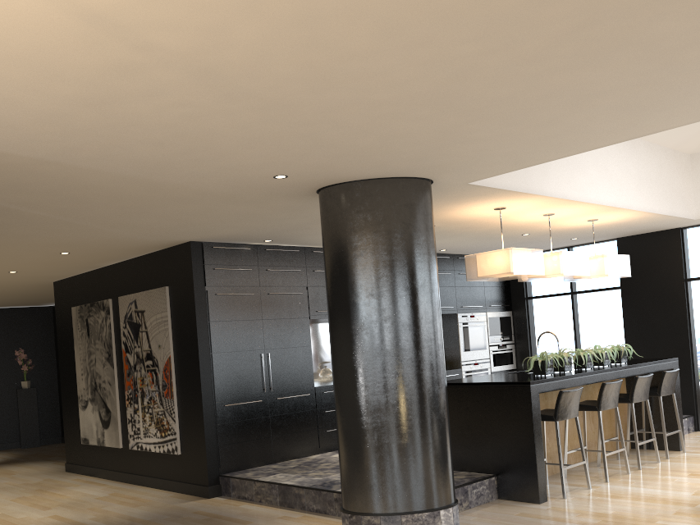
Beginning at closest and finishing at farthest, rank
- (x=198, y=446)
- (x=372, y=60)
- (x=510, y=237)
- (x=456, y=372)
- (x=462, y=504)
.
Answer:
(x=372, y=60) → (x=462, y=504) → (x=198, y=446) → (x=510, y=237) → (x=456, y=372)

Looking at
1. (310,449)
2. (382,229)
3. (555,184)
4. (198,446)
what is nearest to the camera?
(382,229)

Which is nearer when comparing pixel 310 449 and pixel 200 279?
pixel 200 279

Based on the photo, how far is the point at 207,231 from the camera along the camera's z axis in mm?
7254

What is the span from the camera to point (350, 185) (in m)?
5.57

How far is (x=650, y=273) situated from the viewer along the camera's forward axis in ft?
33.2

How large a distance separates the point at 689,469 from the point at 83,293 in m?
7.59

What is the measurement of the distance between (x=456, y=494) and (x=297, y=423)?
2760 millimetres

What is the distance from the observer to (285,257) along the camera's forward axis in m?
8.57

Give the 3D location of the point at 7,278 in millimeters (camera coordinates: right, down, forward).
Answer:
(-4562, 213, 9611)

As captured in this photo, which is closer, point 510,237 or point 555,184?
point 555,184

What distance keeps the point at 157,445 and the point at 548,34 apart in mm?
6564

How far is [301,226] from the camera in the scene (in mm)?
7413

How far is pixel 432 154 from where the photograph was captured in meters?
4.97

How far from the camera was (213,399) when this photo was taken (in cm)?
762

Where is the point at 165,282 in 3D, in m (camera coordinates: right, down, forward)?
(-2.07, 0.23, 8.09)

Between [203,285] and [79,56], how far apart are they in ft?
16.1

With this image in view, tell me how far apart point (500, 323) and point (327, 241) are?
6398mm

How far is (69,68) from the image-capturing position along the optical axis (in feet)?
10.1

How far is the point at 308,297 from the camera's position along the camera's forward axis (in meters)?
8.73

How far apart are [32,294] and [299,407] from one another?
6.00 m

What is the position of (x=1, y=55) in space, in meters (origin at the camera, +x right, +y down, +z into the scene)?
(-1.36, -0.81, 2.91)

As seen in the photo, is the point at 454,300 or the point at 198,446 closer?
the point at 198,446
